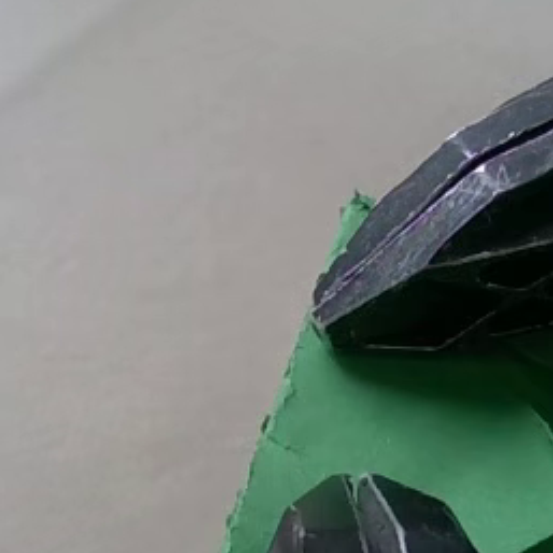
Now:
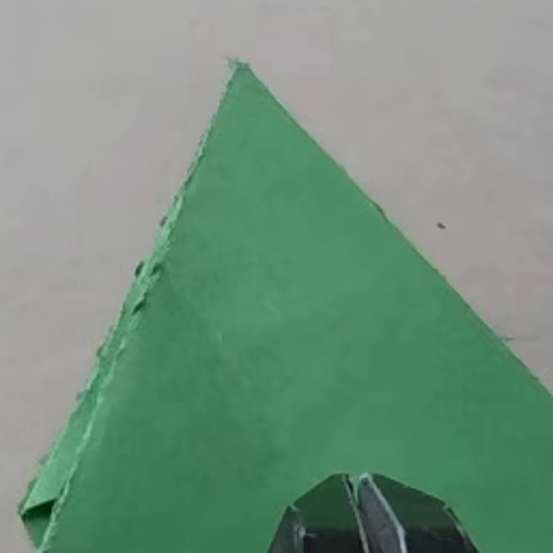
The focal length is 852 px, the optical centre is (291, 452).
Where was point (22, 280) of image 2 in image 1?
[180, 424]
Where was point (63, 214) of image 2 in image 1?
[229, 354]
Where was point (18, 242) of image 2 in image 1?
[181, 380]
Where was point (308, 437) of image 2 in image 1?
out of view
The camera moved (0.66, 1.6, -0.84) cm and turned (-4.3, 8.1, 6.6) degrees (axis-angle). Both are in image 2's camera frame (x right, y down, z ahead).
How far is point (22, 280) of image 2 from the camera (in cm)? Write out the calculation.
Match in image 1: (180, 424)
Lens distortion: small
Corrected for the turn = (180, 424) rotated by (4.3, -8.1, -6.6) degrees = (47, 378)
Shift in y = 378 - 280 = 98 px
Pixels from centre = 378 - 452 = -74 px
Depth = (focal length * move down - pixels from centre * move ahead) / shift = (852 * 1.6 - (-74) * (-0.84)) / 98 = (1363.2 - 62.16) / 98 = 1301.04 / 98 = 13.3 cm
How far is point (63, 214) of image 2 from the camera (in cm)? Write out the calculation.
Match in image 1: (229, 354)
Lens distortion: small
Corrected for the turn = (229, 354) rotated by (4.3, -8.1, -6.6) degrees = (90, 301)
Shift in y = 301 - 214 = 87 px
Pixels from centre = 301 - 452 = -151 px
Depth = (focal length * move down - pixels from centre * move ahead) / shift = (852 * 1.6 - (-151) * (-0.84)) / 87 = (1363.2 - 126.84) / 87 = 1236.36 / 87 = 14.2 cm
